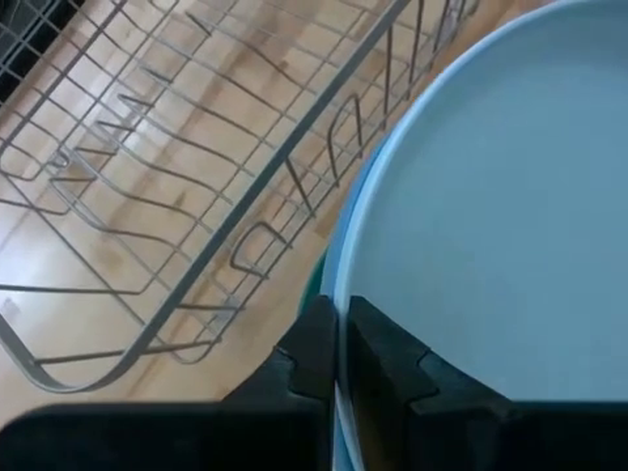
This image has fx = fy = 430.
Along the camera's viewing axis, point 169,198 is 14in out.
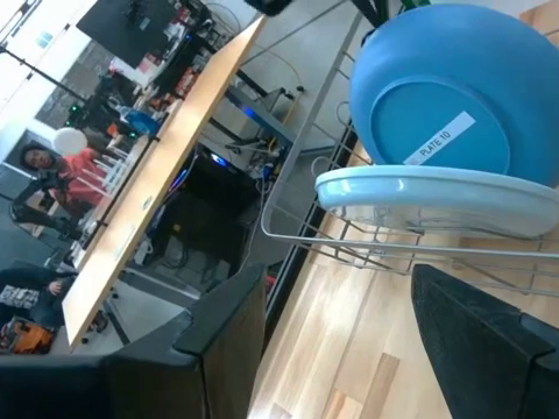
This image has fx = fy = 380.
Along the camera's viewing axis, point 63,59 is 136in out.
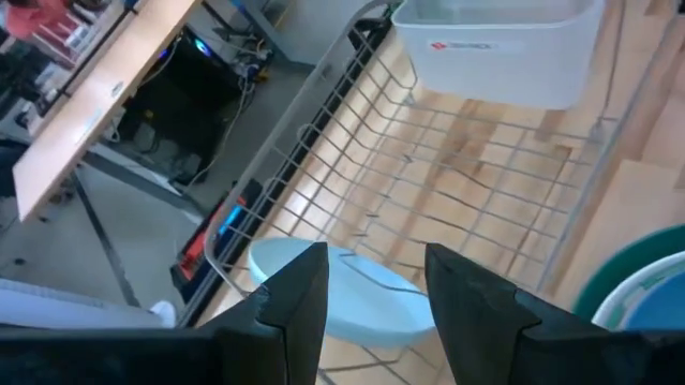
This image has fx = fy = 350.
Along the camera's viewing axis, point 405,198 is 17in out.
